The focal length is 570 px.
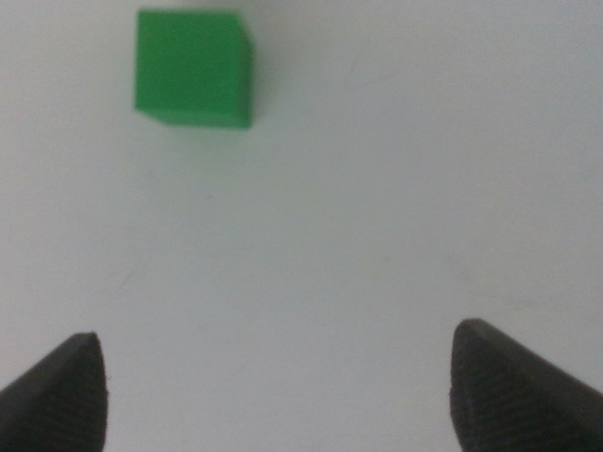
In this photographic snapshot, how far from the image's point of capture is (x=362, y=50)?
0.311 m

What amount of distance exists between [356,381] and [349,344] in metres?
0.020

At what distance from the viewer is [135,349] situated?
32.5cm

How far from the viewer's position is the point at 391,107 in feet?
1.016

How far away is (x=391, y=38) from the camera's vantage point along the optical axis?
30.9 centimetres

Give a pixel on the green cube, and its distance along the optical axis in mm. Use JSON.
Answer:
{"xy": [192, 67], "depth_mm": 266}

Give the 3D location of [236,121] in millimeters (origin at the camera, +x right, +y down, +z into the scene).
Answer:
(-33, -54, 289)

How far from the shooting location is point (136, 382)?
325 mm

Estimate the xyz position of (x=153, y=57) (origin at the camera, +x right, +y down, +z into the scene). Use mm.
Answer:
(-70, -80, 267)

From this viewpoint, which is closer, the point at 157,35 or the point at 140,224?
the point at 157,35

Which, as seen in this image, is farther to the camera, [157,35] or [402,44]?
[402,44]

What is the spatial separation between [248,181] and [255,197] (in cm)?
1.0

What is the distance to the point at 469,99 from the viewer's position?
1.003ft

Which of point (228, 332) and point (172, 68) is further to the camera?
point (228, 332)

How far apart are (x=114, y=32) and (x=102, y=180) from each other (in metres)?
0.086

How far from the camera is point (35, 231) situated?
12.94 inches

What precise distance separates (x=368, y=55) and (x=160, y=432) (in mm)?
242

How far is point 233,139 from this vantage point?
0.319 metres
